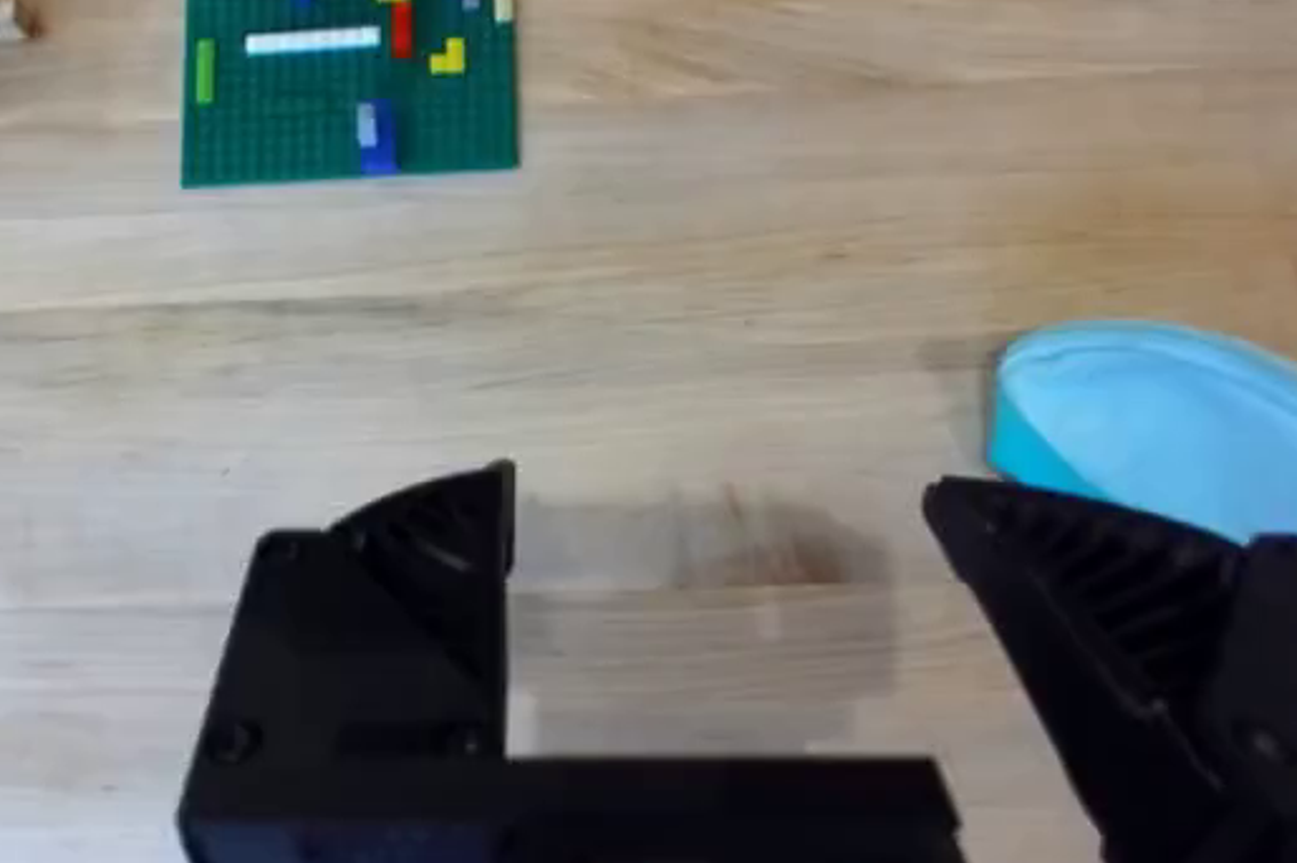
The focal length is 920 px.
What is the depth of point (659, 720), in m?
0.382
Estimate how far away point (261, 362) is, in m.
0.423
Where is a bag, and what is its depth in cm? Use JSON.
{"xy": [1154, 432], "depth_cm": 33.8}
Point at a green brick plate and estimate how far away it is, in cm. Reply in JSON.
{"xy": [354, 71], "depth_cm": 44.7}
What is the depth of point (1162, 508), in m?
0.352
